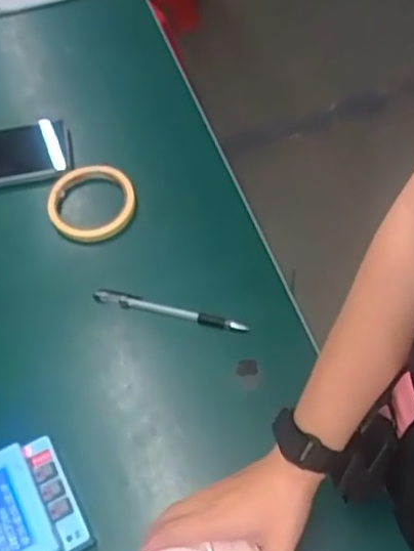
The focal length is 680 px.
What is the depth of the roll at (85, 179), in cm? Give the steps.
Edges: (46, 204), (137, 204)
Physical size ≈ 10.0 cm
Size in pixels = 137 - 46 = 91 px
Depth = focal length × physical size / size in pixels = 680 × 10.0 / 91 = 74.7 cm
